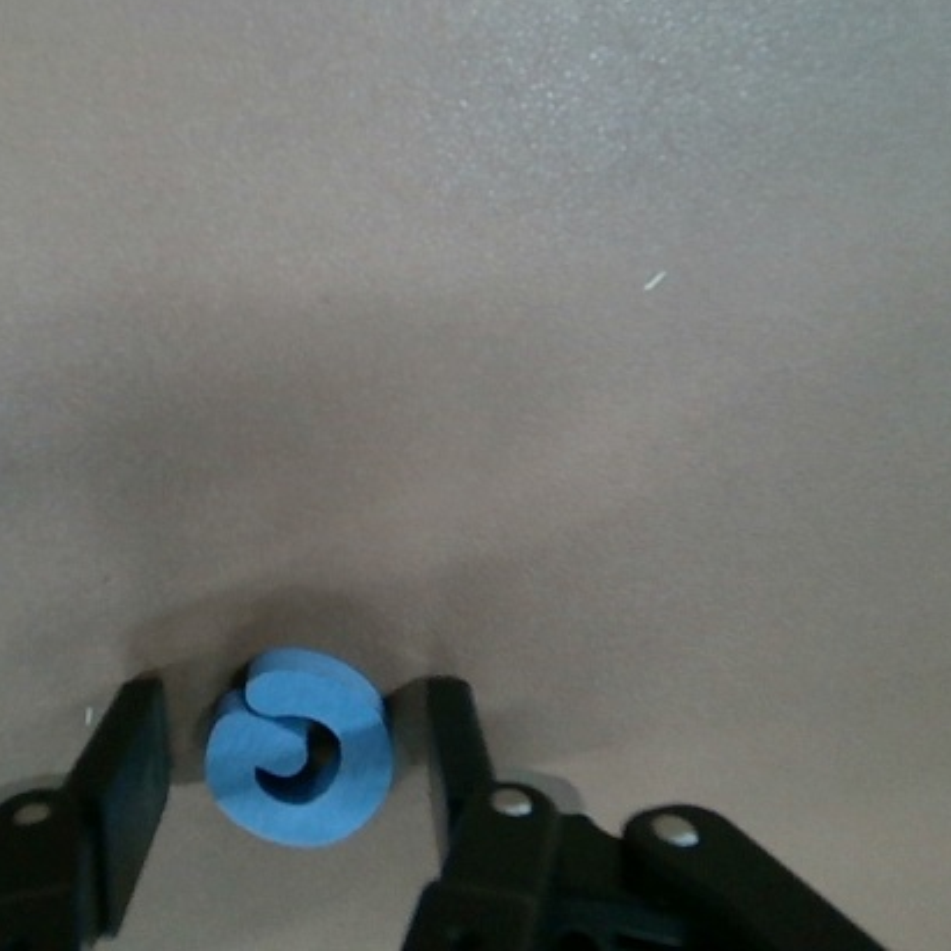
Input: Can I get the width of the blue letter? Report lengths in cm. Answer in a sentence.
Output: The blue letter is roughly 3.1 cm across.
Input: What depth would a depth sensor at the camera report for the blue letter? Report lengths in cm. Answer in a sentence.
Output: In this image, the depth of the blue letter is roughly 14.6 cm.
